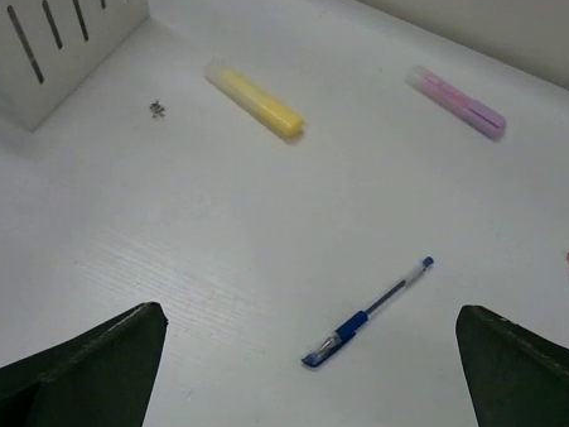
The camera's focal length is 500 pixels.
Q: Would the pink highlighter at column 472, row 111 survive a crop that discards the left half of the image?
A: yes
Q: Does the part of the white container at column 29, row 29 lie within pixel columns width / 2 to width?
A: no
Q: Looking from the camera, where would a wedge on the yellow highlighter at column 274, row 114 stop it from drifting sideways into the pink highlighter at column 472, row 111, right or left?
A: right
